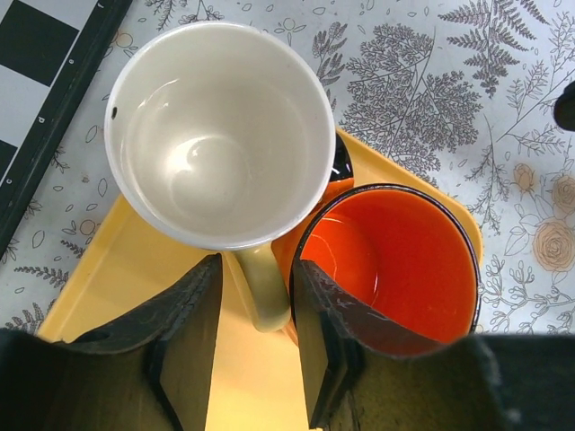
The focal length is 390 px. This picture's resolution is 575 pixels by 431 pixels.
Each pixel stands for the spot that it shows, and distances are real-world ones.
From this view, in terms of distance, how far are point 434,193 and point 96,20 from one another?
0.227 metres

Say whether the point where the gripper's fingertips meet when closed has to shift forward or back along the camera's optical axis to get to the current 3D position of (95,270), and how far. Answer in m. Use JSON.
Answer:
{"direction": "forward", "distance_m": 0.061}

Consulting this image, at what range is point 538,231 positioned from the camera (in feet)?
0.967

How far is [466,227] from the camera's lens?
266mm

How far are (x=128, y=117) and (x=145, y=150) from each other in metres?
0.013

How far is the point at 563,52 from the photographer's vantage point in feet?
1.025

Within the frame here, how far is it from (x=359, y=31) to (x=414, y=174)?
0.105m

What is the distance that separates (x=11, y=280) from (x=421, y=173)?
0.263 m

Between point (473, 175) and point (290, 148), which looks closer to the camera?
point (290, 148)

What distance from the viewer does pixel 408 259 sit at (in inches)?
8.19

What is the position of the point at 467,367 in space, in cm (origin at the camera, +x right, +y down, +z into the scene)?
(1.5, 1.3, 3.4)

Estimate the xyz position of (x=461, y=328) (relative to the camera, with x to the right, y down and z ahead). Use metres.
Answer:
(0.077, 0.050, 0.176)

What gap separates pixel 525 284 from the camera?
0.288 m

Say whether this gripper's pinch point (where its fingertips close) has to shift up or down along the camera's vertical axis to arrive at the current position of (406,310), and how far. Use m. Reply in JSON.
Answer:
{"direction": "down", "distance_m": 0.030}

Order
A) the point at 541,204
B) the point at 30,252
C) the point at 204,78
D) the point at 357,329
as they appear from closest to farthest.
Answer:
the point at 357,329 → the point at 204,78 → the point at 30,252 → the point at 541,204

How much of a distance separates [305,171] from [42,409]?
118mm

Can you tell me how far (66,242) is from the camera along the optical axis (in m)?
0.210

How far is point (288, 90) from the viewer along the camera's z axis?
14.3 centimetres

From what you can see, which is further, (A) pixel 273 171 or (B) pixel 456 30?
(B) pixel 456 30

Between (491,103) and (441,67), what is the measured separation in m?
0.047

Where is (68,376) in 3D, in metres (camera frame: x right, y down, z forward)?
(-0.022, 0.016, 0.037)

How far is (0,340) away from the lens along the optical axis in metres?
0.032

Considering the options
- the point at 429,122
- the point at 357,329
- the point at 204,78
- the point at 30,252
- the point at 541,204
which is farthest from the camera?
the point at 541,204

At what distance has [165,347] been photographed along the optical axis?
62mm

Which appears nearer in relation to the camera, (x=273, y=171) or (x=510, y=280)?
(x=273, y=171)

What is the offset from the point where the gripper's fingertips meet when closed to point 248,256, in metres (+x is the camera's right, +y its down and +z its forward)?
(-0.002, -0.005, -0.008)

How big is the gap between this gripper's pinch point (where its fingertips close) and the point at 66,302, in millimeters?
123
